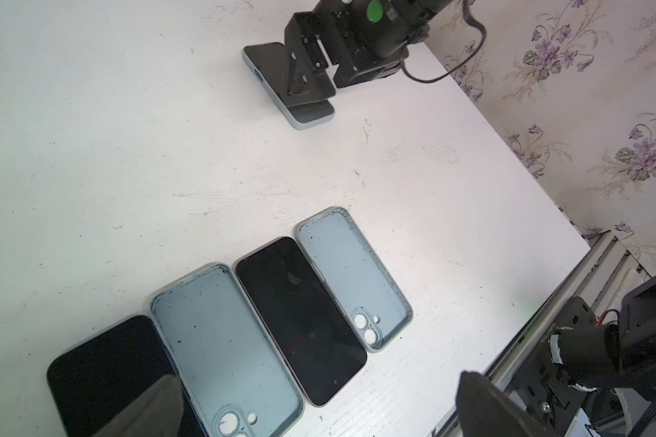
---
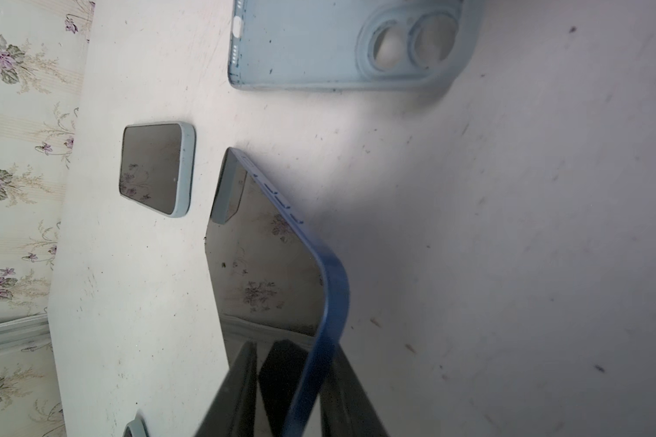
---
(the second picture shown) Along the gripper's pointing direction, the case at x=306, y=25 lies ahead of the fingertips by 11.7 centimeters.
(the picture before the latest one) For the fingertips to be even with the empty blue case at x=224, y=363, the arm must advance 11.0 centimeters.
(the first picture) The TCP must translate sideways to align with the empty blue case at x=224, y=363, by 8.2 centimeters to the left.
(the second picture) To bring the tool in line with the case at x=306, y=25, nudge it right.
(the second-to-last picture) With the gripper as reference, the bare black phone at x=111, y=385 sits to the left.
